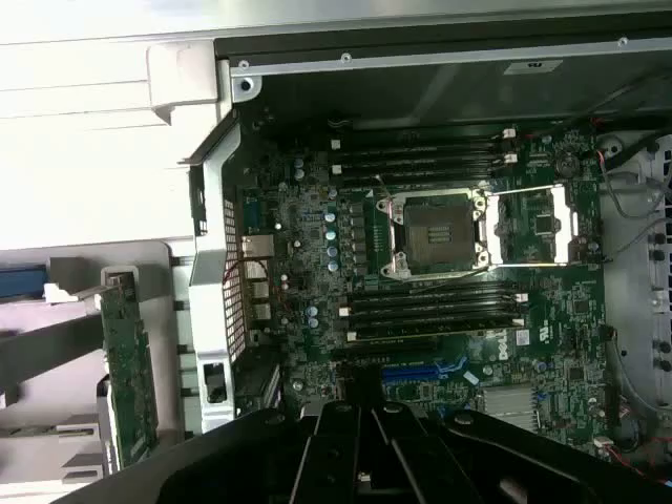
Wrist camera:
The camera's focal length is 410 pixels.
does the surface at (22, 373) sit further than 10 centimeters away from the lens
Answer: Yes
In this picture, how far from the camera is the surface at (99, 461), in centimetres?
Answer: 34.8 centimeters
What is the depth value of the surface at (33, 248), in centimetres?
Answer: 36.8 centimeters
How far is the surface at (609, 140) from me, looking through this camera, in centimetres?
Answer: 36.7 centimeters
